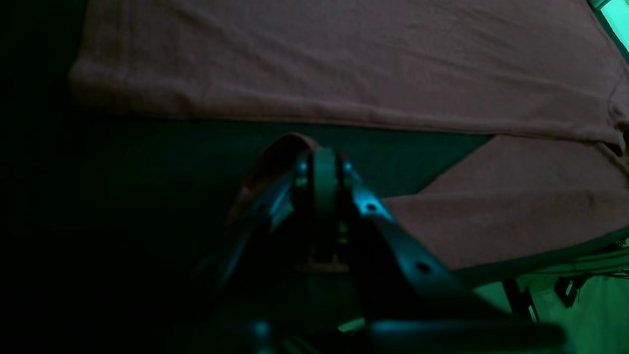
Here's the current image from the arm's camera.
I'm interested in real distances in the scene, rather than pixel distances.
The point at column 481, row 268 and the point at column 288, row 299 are 12.3 cm apart.
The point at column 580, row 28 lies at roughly 37.6 cm from the camera.
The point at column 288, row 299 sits 12.8 cm from the camera.
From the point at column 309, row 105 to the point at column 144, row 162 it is 9.4 cm.
